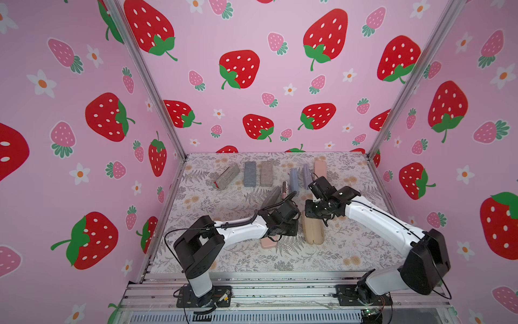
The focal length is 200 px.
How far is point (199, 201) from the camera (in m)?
1.030
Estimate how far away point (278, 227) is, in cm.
65.5
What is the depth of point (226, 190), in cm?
107.2
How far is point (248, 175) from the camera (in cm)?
110.1
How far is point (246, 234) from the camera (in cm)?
55.3
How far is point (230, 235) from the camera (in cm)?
49.6
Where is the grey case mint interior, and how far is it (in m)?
(266, 174), 1.105 m
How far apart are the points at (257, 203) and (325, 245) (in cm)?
37.7
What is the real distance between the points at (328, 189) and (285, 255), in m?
0.384
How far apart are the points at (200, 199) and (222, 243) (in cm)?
62.5
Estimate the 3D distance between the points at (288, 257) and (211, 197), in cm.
49.2
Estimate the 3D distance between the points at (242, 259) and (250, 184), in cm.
38.5
